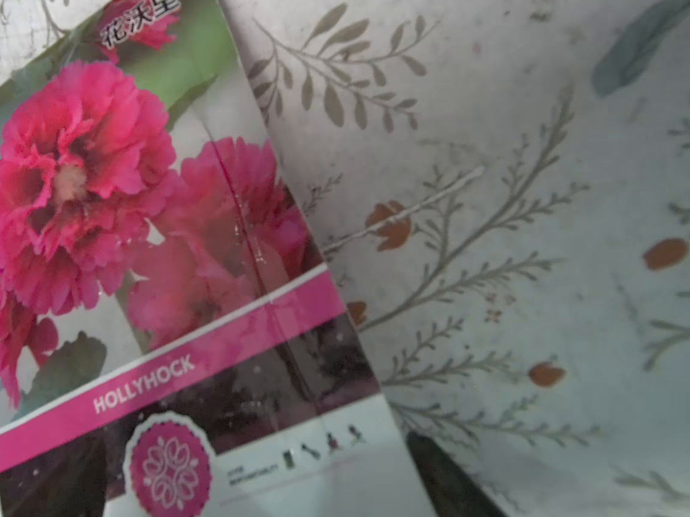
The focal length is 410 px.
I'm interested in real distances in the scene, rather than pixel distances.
Distance (the spot at (488, 44), the spot at (536, 175)): 3.4 cm.
the spot at (239, 305) depth estimate: 10.2 cm.
depth at the spot at (670, 319): 11.3 cm.
the spot at (396, 79) depth: 11.4 cm.
the spot at (536, 175) camera depth: 11.3 cm.
range to the spot at (483, 26): 11.1 cm.
the spot at (488, 44) depth value: 11.1 cm.
